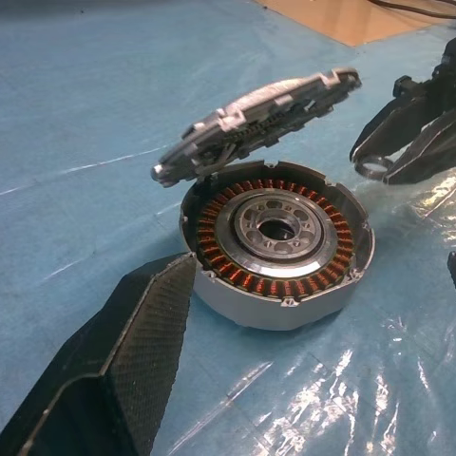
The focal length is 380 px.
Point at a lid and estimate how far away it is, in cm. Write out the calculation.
Pixel: (257, 123)
Edge pixels: (151, 170), (357, 73)
Apparent size = sqrt((357 - 151)^2 + (170 - 73)^2) = 228 px
True size ≈ 8.8 cm
Depth = focal length * true size / apparent size = 380 * 8.8 / 228 = 14.7 cm
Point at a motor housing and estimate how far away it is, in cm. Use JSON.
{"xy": [277, 242], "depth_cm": 17.4}
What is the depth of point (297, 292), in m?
0.160
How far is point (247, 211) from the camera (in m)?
0.185
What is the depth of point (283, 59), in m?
0.416
